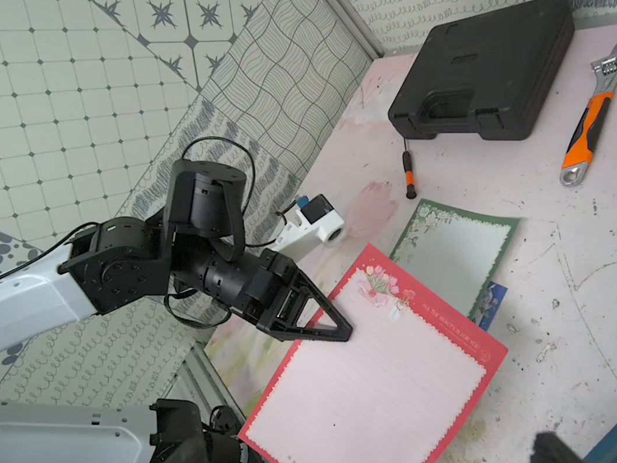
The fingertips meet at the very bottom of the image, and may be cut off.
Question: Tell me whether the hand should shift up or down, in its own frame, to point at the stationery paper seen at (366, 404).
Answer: down

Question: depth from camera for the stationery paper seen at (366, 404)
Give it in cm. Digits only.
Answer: 37.8

